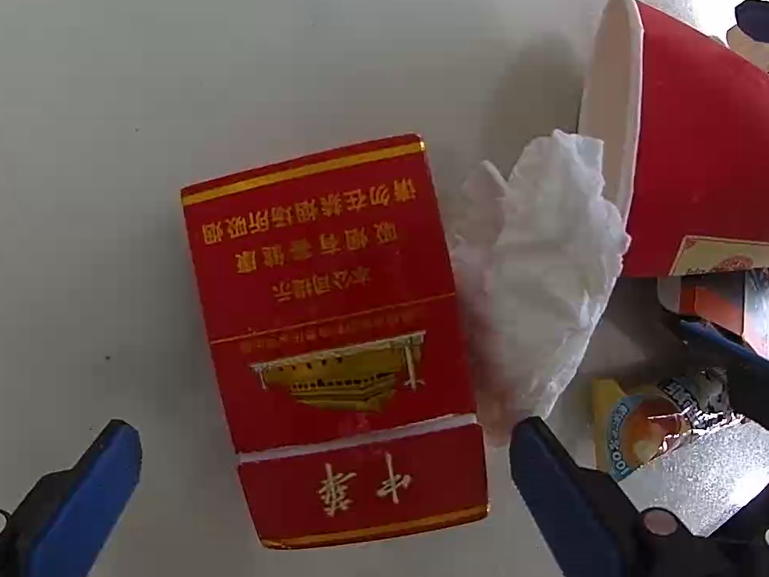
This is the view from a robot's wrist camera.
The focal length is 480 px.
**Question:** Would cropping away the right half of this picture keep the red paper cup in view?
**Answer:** no

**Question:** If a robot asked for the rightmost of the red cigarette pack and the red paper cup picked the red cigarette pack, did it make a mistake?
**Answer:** yes

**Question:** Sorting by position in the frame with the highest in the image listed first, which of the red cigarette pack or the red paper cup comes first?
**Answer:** the red paper cup

